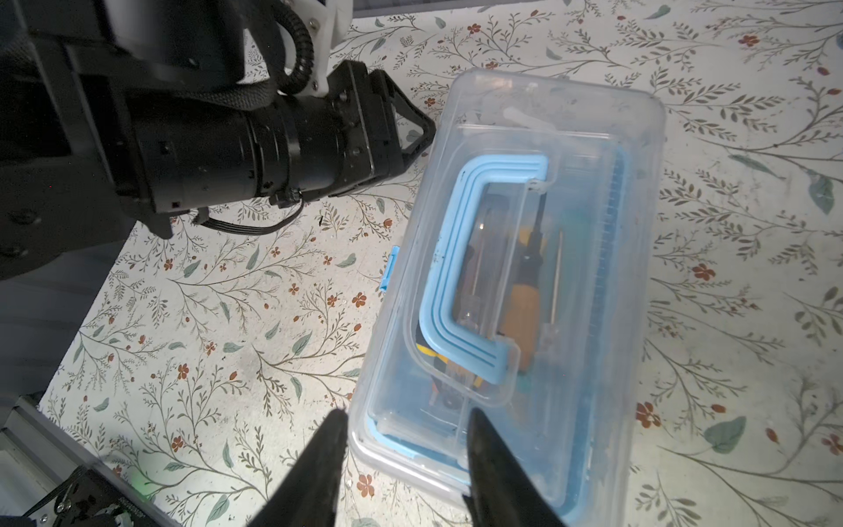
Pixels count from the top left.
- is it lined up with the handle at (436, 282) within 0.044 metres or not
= yes
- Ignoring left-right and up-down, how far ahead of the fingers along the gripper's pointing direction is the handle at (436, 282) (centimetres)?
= 9.0
